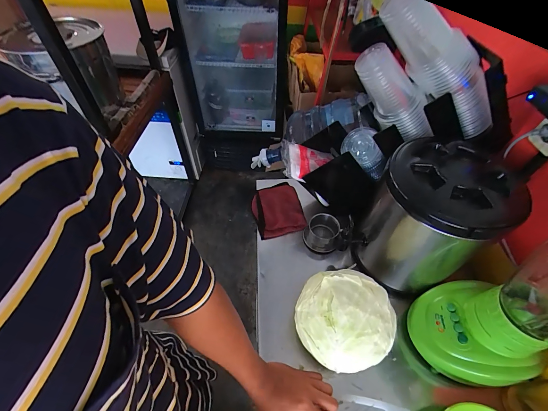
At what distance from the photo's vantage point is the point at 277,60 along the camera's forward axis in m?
1.45

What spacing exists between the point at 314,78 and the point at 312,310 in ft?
3.62

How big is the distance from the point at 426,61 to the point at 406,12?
8.3 cm

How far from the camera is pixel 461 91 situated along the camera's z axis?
1.549 feet

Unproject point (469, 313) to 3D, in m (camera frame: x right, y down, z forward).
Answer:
(0.359, 0.199, 0.485)

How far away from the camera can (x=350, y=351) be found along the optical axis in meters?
0.44

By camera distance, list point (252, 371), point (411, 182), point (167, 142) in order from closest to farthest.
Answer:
point (252, 371)
point (411, 182)
point (167, 142)

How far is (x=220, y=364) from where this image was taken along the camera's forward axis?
39.8 cm

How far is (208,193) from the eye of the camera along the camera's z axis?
68.20 inches

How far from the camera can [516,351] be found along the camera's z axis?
0.43 m

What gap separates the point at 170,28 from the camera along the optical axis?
123.6cm

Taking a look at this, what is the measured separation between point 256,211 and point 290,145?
0.684 feet

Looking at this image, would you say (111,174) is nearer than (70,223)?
No

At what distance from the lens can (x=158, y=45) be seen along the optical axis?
1.17 metres

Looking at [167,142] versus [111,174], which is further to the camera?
[167,142]

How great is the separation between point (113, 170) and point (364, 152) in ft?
1.72

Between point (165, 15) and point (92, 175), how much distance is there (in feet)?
4.30

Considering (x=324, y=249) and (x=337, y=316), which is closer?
(x=337, y=316)

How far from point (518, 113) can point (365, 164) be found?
0.30 meters

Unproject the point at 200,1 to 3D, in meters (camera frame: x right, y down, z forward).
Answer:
(-0.323, -0.894, 1.155)

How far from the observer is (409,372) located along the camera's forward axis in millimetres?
690

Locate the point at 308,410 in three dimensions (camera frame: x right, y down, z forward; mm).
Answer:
(54, 320, 411)

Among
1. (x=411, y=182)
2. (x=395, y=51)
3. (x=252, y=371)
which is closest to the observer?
(x=252, y=371)
